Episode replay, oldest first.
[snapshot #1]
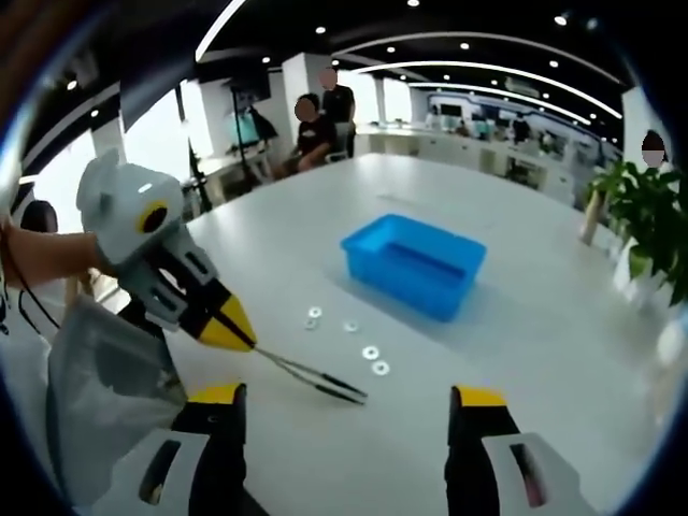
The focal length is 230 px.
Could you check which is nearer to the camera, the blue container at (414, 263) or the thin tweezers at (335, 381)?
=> thin tweezers
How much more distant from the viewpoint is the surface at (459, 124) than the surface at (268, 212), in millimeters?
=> 2859
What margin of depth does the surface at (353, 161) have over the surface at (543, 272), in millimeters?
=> 662
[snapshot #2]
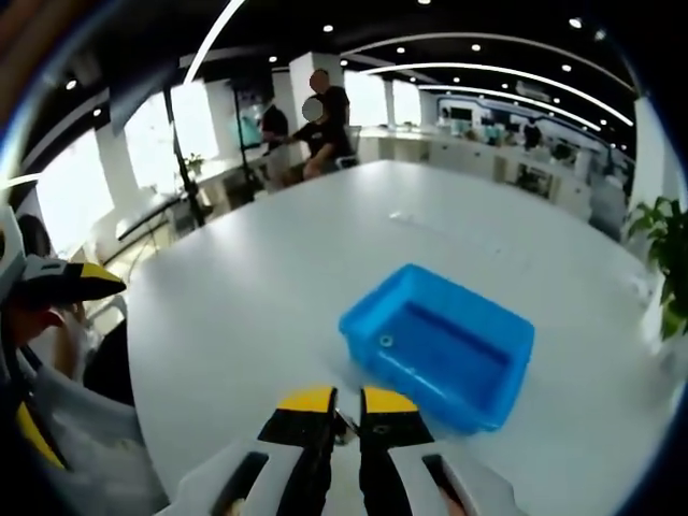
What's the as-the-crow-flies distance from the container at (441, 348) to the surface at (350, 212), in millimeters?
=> 395
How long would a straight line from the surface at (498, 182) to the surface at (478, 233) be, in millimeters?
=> 2371
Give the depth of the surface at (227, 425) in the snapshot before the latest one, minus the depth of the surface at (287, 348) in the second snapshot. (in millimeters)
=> -190
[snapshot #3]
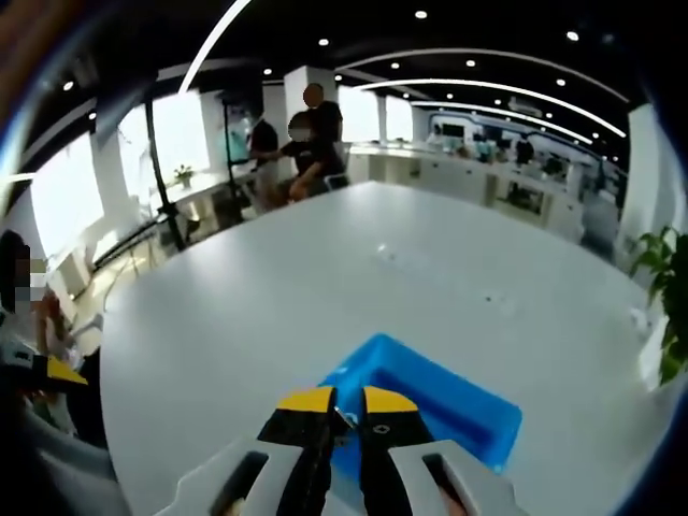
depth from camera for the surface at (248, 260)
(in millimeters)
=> 459
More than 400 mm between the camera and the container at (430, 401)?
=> no
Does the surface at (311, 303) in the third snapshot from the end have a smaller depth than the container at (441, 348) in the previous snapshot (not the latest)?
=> no
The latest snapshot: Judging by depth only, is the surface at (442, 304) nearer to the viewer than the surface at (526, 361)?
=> no
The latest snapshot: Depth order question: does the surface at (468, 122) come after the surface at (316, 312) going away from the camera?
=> yes
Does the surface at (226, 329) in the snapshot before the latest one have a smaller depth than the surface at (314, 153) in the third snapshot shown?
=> yes
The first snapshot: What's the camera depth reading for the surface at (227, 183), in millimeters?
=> 2143
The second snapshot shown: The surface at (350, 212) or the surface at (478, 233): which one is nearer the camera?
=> surface at (478, 233)
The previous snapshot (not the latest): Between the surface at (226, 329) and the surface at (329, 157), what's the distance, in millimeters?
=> 1862
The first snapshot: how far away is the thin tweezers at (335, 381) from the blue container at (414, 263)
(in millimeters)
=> 214
